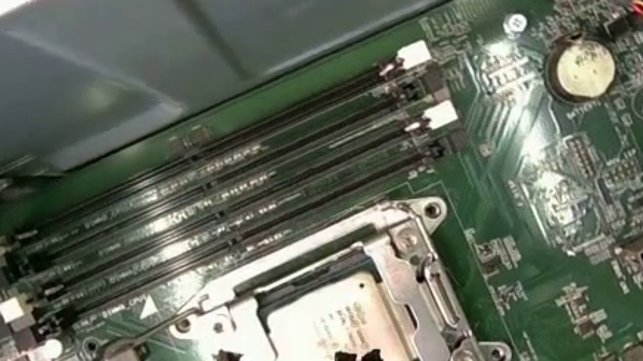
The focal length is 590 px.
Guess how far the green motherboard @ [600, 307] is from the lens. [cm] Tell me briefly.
Measured from the camera, the green motherboard @ [600, 307] is 20.7 cm away.
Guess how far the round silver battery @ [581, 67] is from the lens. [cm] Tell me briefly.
Measured from the camera, the round silver battery @ [581, 67] is 19.8 cm away.
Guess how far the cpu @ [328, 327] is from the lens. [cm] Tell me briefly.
Measured from the camera, the cpu @ [328, 327] is 19.6 cm away.
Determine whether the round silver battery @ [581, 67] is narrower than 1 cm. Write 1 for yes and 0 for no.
0
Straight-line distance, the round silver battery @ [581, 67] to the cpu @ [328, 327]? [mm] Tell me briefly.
Measured in 3D, the distance from the round silver battery @ [581, 67] to the cpu @ [328, 327] is 123 mm.
